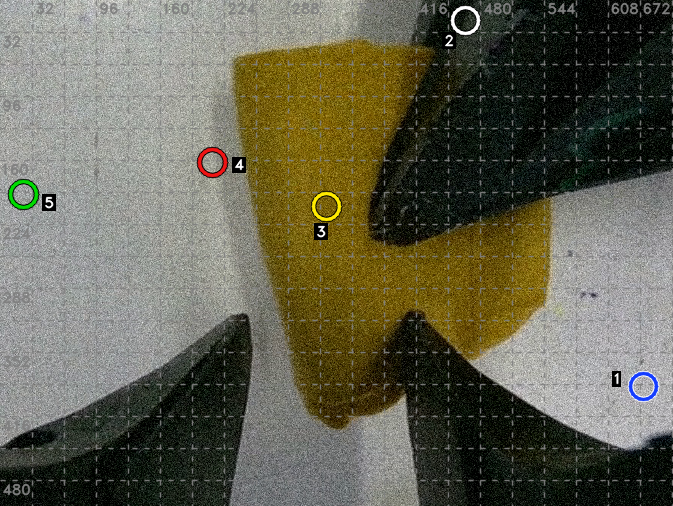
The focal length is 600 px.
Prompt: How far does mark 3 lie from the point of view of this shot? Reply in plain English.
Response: The camera is 13.8 cm from mark 3.

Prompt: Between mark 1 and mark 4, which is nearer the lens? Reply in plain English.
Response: The closer one is mark 4.

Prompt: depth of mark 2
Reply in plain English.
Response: 11.1 cm from the camera.

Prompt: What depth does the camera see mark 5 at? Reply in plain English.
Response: I'd say 15.4 cm.

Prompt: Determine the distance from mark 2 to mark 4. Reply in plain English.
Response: Looks like 7.7 cm.

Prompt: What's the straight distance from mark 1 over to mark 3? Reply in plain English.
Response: Estimated: 13.4 cm.

